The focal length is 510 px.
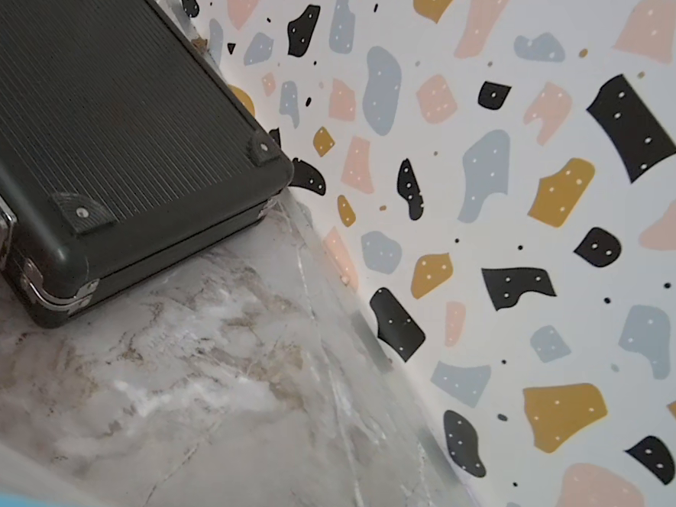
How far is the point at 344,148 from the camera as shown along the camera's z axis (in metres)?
0.47

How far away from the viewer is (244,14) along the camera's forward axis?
0.53 meters

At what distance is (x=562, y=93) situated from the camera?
1.209ft

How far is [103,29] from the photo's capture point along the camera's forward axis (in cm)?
33.5

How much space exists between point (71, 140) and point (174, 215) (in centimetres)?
6.8

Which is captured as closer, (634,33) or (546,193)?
(634,33)

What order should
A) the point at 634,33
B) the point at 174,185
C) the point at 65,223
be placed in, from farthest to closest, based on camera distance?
the point at 634,33
the point at 174,185
the point at 65,223

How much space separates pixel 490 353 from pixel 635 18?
0.20 meters

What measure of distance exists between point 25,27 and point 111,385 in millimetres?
210

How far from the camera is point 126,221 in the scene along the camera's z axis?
255 millimetres

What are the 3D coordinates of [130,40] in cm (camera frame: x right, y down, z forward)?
(-14.3, -13.7, 34.6)

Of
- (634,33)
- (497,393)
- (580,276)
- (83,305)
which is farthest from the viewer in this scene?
(497,393)

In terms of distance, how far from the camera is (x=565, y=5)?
36.4 cm

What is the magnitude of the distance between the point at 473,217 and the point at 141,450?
276 millimetres

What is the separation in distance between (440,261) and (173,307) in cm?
20.9

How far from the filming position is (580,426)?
37.5 centimetres

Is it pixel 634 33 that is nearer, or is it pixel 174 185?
pixel 174 185

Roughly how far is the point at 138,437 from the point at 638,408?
29.8 cm

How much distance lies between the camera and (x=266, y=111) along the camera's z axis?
51.6 cm

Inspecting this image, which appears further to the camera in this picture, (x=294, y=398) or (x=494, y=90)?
(x=494, y=90)

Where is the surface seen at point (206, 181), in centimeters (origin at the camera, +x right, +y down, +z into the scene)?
(-8.2, -4.1, 31.3)

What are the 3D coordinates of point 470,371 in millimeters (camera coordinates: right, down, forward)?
(94, 85, 417)

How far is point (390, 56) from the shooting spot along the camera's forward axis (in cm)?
43.5
